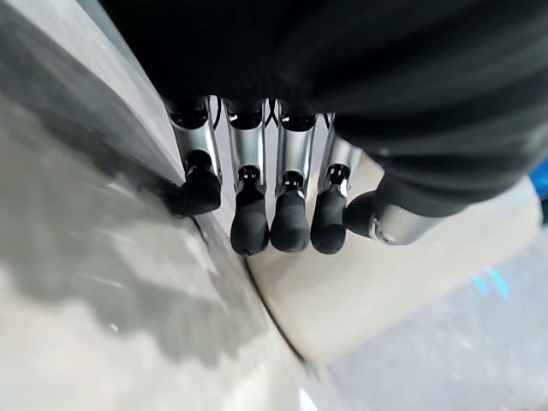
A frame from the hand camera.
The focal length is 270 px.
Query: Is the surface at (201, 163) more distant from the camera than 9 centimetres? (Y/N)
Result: Y.
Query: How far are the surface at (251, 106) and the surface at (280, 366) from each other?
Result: 13.8 centimetres.
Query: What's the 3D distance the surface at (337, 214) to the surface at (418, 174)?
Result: 5.9 centimetres.
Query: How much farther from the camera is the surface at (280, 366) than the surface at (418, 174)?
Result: 8.4 centimetres.
